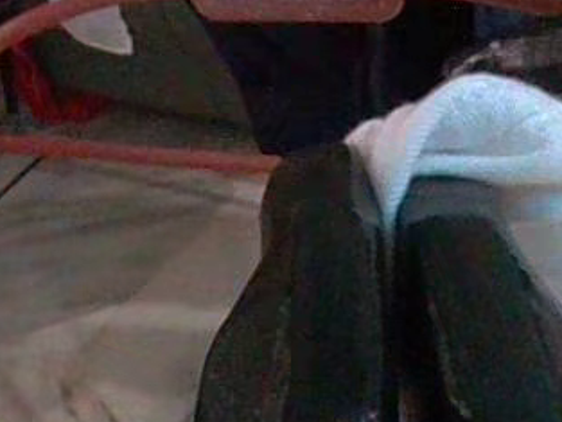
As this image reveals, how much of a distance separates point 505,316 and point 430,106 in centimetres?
3.0

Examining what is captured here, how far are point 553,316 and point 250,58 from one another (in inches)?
15.07

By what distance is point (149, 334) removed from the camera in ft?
3.263

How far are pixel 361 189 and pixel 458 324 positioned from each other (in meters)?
0.022

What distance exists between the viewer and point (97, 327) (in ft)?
3.350

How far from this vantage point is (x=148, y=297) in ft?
3.424

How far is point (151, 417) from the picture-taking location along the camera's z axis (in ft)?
2.977

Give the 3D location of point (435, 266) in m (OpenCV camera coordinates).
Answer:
(0.014, 0.005, 0.068)

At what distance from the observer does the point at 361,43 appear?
402 mm

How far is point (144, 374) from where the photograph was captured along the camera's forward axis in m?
0.953

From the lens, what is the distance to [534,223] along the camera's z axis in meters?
0.091

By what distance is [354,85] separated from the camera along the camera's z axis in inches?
16.50

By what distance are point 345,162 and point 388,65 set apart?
332mm

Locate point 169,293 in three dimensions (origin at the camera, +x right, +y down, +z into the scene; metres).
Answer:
(-0.155, 0.113, 1.041)

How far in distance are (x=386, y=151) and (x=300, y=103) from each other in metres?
0.364

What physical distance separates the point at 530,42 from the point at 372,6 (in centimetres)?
5.0

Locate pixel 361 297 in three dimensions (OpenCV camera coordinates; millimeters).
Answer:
(7, 8, 65)

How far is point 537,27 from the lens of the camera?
0.212m
